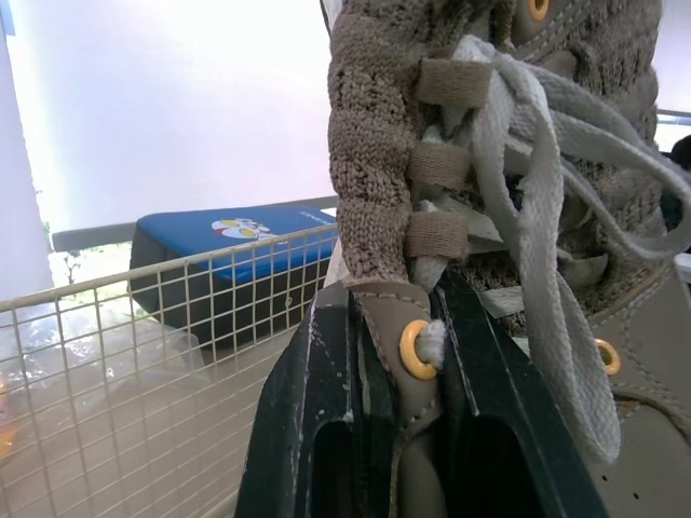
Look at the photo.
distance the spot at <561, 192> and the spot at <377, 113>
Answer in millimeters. Somewhere around 36 millimeters.
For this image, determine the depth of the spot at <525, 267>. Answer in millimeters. I'd say 75 millimeters.
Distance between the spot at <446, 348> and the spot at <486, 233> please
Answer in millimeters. Roughly 30 millimeters in a straight line.
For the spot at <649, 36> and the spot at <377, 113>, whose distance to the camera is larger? Farther: the spot at <649, 36>
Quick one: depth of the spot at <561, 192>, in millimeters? 75 millimeters or so.
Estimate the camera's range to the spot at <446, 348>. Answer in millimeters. Roughly 68 millimeters from the viewpoint.
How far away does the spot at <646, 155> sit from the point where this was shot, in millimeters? 88 millimeters.
